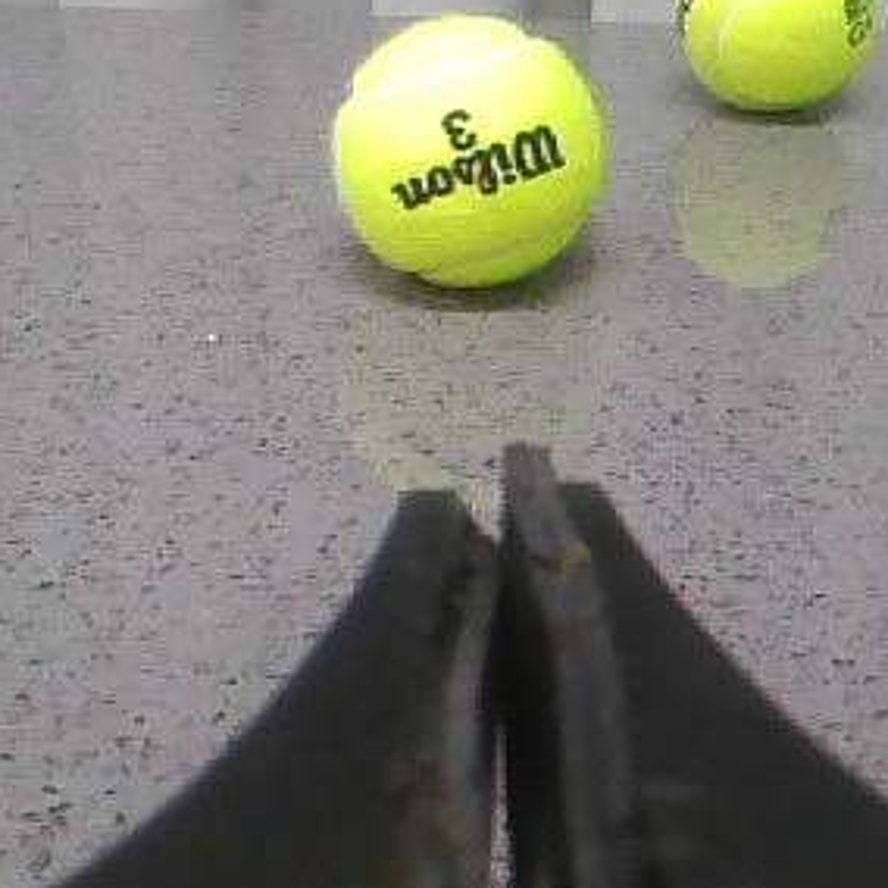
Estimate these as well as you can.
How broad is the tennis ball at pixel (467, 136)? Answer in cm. It measures about 6.7cm.
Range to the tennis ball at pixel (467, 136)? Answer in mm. 369mm from the camera.
